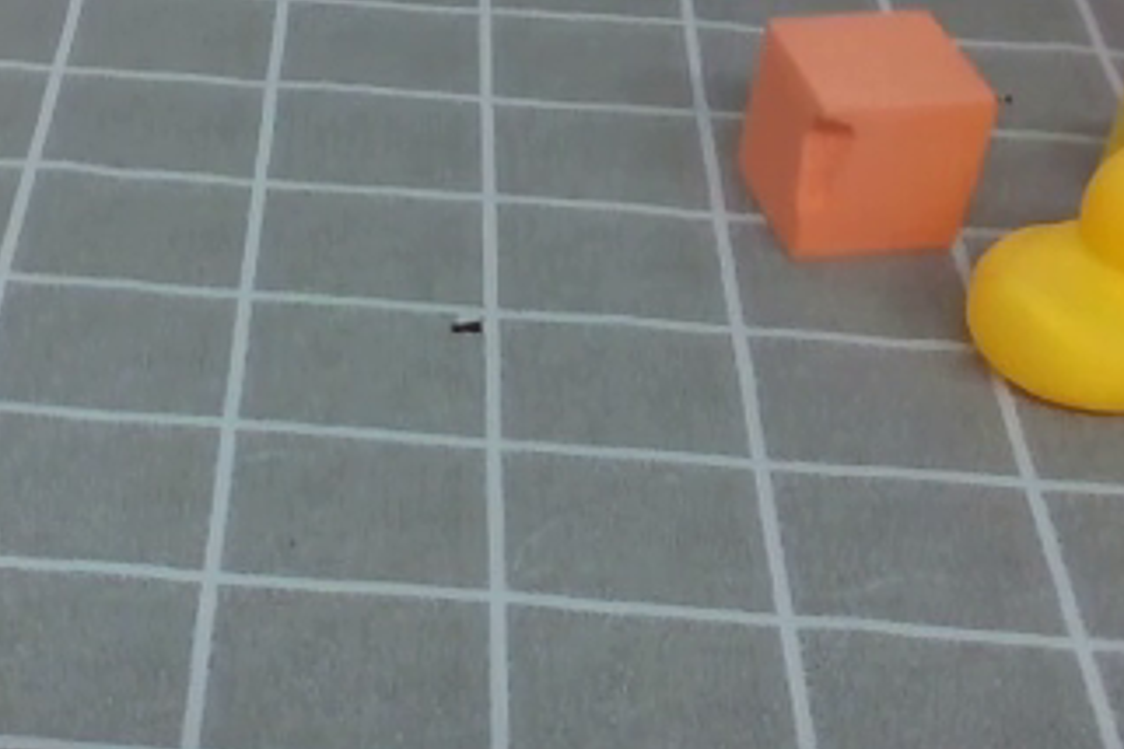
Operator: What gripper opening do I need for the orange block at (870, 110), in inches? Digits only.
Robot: 2.0
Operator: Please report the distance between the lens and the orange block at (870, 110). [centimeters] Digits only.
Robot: 42.1
